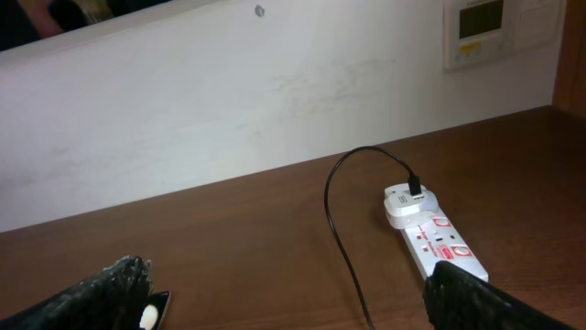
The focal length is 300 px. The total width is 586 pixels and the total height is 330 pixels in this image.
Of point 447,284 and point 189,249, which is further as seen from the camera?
point 189,249

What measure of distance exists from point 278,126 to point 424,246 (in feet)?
1.30

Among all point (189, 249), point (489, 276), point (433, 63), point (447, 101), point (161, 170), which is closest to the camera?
point (489, 276)

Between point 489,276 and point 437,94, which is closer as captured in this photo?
point 489,276

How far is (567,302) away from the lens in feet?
1.02

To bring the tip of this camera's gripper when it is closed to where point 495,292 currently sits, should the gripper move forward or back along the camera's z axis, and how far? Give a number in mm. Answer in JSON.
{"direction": "back", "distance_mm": 25}

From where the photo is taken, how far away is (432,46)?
59.9cm

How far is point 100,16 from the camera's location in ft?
1.87

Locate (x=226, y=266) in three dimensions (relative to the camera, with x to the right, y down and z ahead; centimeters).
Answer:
(-10.3, 16.4, 47.7)

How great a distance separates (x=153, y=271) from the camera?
1.662 feet

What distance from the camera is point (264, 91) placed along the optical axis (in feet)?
2.06

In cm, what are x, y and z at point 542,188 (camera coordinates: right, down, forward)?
(39.2, 3.7, 45.8)

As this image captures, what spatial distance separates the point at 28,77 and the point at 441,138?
0.87 metres

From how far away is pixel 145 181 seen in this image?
72.3cm

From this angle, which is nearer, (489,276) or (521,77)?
(489,276)

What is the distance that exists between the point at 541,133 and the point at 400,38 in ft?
1.10

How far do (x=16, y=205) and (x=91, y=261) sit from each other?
1.155 feet

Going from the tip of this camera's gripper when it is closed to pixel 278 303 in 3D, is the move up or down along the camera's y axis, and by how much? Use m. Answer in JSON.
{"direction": "down", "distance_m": 0.150}

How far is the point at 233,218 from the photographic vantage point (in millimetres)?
585

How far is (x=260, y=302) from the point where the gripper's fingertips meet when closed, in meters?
0.35

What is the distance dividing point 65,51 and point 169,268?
18.33 inches

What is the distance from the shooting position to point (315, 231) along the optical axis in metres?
0.50

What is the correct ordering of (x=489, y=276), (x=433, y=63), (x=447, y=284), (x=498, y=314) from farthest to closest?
(x=433, y=63), (x=489, y=276), (x=447, y=284), (x=498, y=314)

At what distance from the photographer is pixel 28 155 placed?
0.68m

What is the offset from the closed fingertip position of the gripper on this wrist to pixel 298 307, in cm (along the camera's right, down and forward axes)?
(1.1, 15.0, 28.8)

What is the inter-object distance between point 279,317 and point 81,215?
2.113ft

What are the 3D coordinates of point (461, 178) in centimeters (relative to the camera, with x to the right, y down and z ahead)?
(30.3, 2.4, 52.2)
